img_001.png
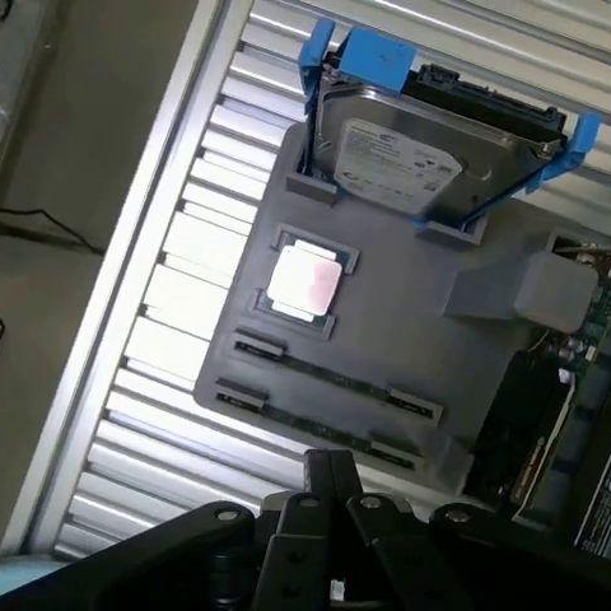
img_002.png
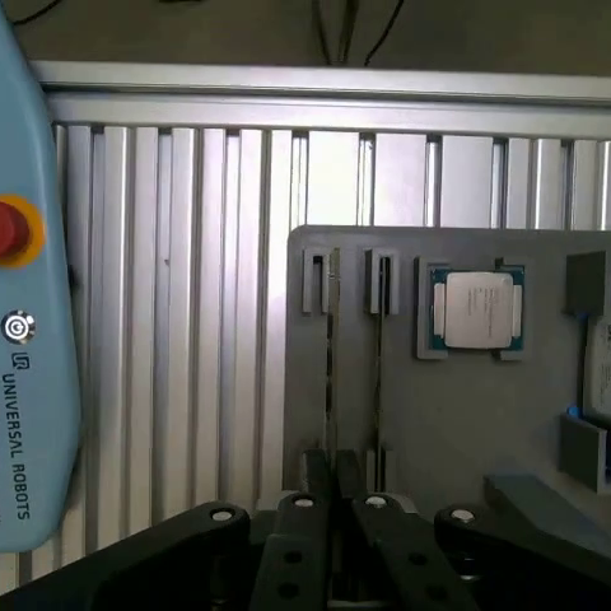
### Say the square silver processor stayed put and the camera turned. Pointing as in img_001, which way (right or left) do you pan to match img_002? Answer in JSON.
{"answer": "left"}

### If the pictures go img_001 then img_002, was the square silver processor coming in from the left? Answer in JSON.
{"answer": "yes"}

